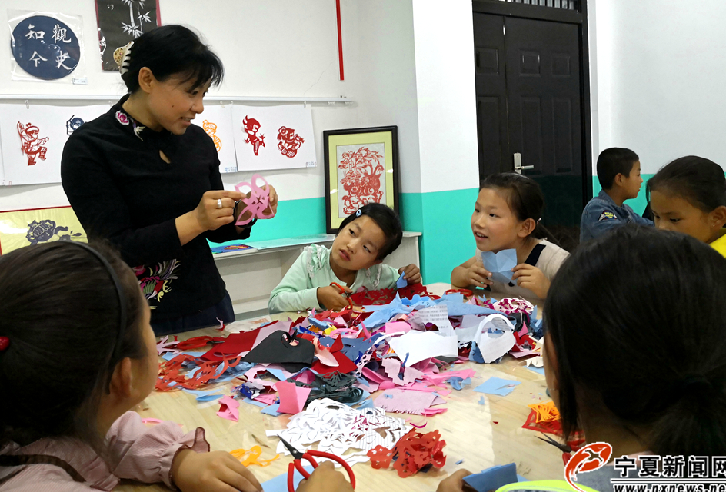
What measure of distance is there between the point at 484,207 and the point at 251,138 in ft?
7.06

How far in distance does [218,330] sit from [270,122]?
2.52 metres

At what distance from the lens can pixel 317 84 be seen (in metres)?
4.17

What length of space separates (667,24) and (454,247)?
289cm

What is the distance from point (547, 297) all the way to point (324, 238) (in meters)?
3.22

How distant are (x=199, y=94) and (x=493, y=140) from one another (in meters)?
3.32

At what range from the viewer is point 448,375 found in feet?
4.02

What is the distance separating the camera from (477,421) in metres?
1.00

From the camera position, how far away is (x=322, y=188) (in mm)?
4221

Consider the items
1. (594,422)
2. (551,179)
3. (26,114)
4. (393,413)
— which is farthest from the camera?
(551,179)

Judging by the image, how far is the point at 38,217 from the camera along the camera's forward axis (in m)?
3.14

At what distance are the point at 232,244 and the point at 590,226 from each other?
7.18 ft

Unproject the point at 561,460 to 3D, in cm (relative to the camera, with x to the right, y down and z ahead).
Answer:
(30, 32, 85)

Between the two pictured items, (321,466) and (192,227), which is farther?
(192,227)

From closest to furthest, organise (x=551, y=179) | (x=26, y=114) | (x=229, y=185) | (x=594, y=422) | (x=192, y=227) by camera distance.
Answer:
(x=594, y=422) → (x=192, y=227) → (x=26, y=114) → (x=229, y=185) → (x=551, y=179)

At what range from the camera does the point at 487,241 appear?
216 centimetres

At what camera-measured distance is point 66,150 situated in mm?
1503

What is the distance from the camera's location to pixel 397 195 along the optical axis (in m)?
4.13

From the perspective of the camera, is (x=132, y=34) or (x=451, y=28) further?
(x=451, y=28)

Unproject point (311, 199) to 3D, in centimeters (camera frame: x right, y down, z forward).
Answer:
(-37, -34, 416)

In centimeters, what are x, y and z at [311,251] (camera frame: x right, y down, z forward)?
(-21, 2, 229)

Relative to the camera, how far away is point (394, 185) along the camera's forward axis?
4.12 meters

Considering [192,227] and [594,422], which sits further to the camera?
[192,227]
